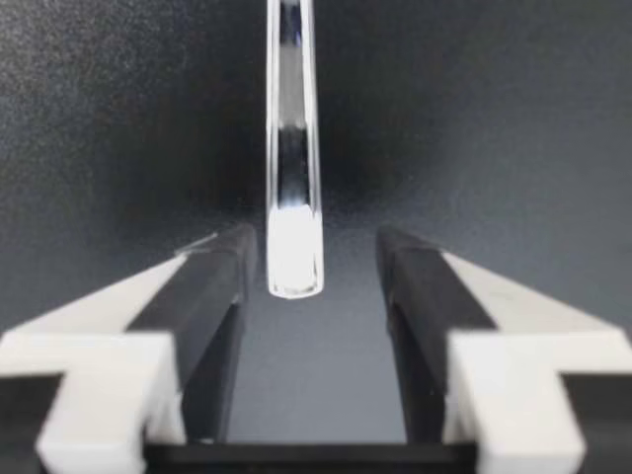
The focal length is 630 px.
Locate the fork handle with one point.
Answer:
(292,227)

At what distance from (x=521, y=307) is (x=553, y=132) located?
104 millimetres

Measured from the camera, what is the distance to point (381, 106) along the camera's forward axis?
0.16 meters

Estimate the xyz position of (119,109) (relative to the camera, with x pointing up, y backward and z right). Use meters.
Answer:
(0.033, -0.153, -0.047)

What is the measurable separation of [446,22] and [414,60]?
0.01 meters

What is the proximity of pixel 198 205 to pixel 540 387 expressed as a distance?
0.385 ft

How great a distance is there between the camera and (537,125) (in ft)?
0.54

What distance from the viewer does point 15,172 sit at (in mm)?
156

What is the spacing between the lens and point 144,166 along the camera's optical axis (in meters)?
0.16

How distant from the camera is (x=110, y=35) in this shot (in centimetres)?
14.6

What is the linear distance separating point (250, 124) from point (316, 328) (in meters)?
0.06

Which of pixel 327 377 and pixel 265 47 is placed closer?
pixel 265 47

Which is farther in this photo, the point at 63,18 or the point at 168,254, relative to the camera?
the point at 168,254

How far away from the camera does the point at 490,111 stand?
0.16 meters

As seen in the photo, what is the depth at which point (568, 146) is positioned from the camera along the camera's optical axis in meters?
0.17

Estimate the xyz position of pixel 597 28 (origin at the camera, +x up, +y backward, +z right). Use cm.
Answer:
(5.4, -15.6, 7.1)

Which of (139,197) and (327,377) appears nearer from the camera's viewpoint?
(139,197)

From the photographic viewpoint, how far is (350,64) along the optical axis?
0.504 feet
